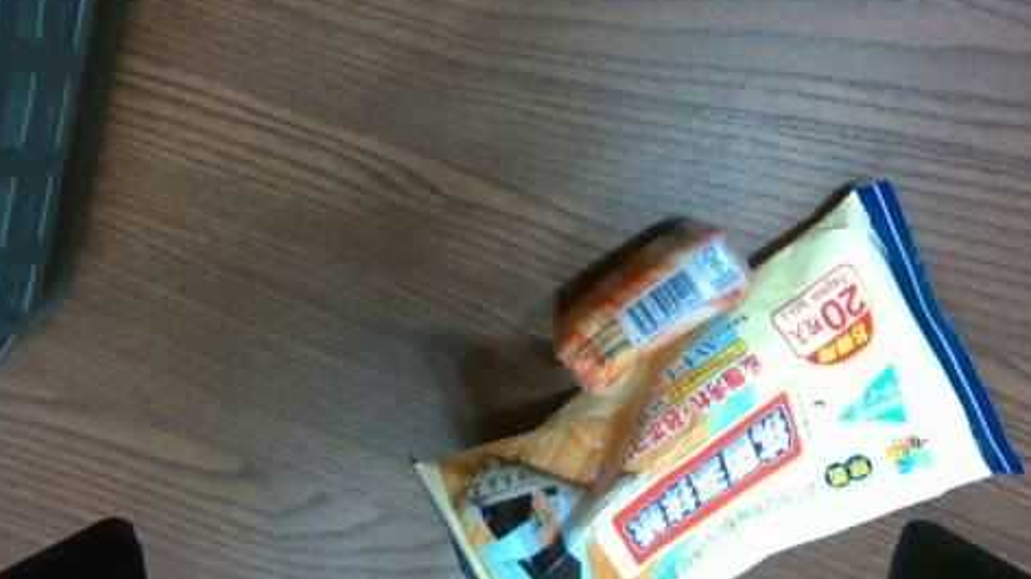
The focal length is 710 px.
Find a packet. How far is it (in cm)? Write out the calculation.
Pixel: (802, 418)
Edge pixels: (463, 568), (948, 326)
Size in pixels = sqrt((948 - 463)**2 + (568 - 326)**2) = 542 px
Physical size ~ 21.9 cm
Depth = focal length * physical size / size in pixels = 710 * 21.9 / 542 = 28.7 cm
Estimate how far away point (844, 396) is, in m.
0.283
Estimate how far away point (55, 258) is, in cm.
29.9
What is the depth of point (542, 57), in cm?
29.0
